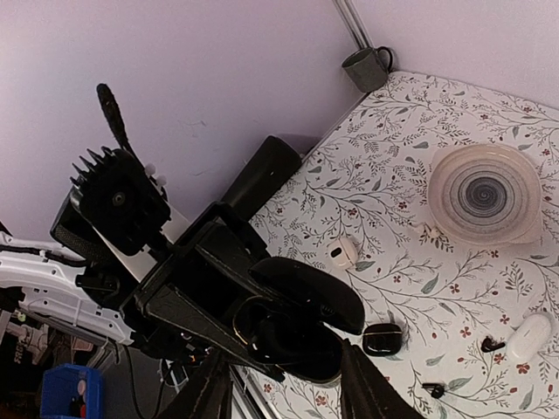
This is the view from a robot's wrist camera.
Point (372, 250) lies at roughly 18 inches from the camera.
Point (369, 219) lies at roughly 19 inches from the camera.
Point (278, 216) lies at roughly 24 inches from the camera.
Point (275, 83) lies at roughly 25 inches from the camera.
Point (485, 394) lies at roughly 10 inches from the camera.
